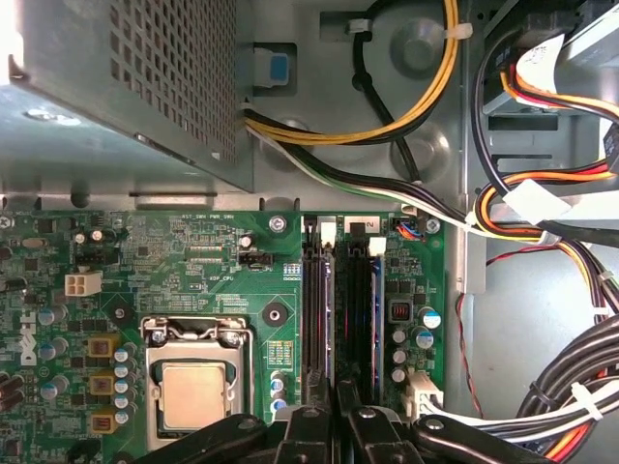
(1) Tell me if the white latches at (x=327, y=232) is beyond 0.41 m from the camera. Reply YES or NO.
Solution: NO.
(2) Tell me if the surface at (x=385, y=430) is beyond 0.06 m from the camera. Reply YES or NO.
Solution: YES.
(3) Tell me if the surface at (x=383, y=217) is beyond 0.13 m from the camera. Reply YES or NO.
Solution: YES.
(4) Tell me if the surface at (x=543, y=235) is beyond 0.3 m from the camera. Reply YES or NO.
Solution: NO.
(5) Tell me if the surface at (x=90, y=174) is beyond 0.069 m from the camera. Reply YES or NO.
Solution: YES.
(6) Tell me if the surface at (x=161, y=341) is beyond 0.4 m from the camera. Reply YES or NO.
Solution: NO.
